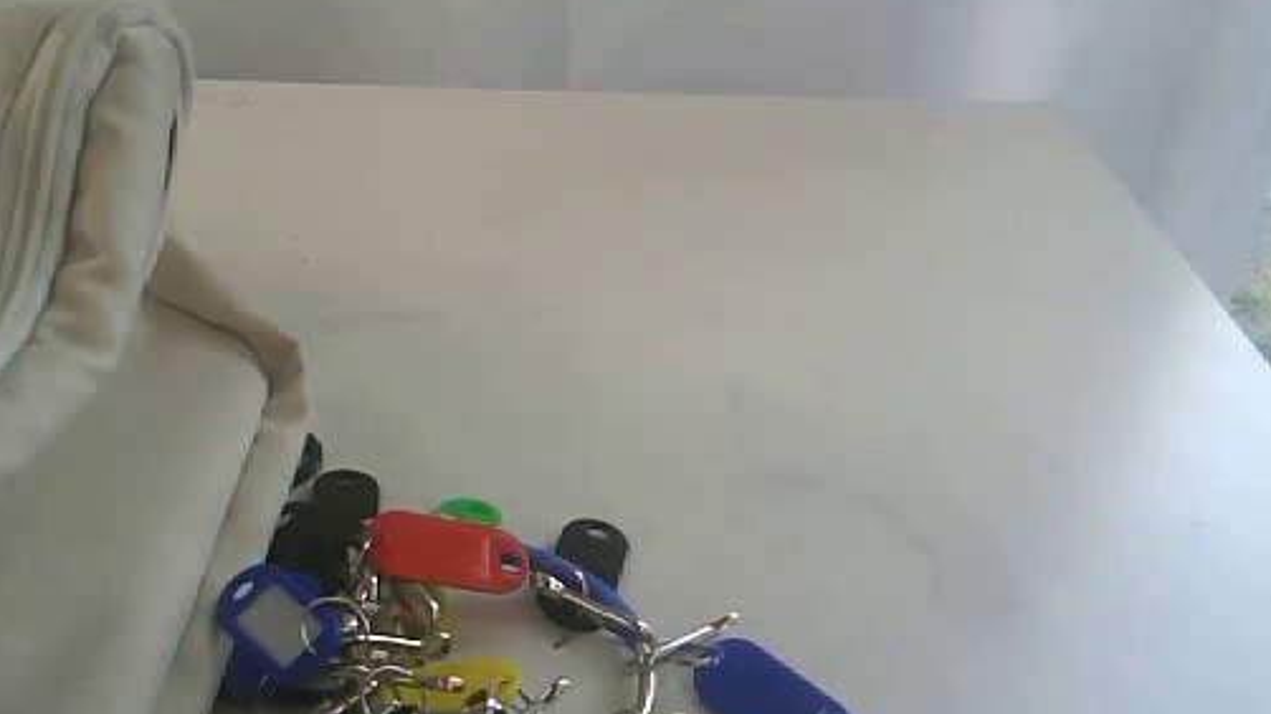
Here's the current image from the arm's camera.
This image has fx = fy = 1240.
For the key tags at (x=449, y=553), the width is 2.1 centimeters.
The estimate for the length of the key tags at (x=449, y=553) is 4.6 centimeters.
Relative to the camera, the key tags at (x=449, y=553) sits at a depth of 34.9 centimeters.
